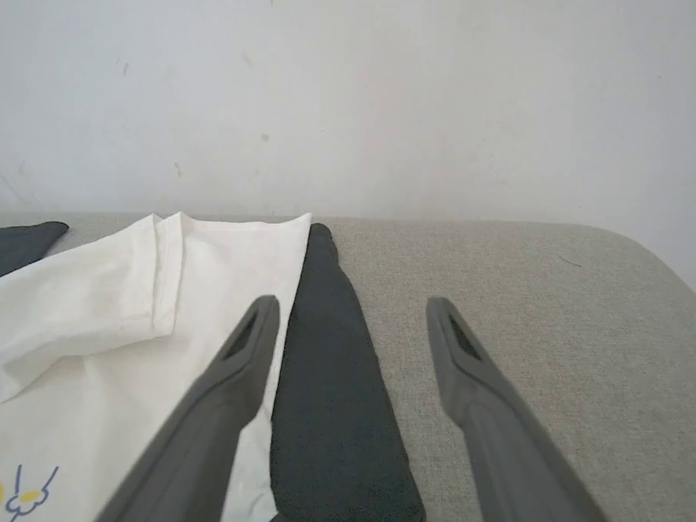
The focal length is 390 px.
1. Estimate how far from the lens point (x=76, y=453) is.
0.198m.
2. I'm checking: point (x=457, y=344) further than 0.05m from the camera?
Yep.
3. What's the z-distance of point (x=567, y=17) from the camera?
0.388m.
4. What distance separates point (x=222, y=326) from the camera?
0.267m.
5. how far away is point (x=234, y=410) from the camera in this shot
0.078m.
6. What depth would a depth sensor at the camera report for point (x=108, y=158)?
0.514m.
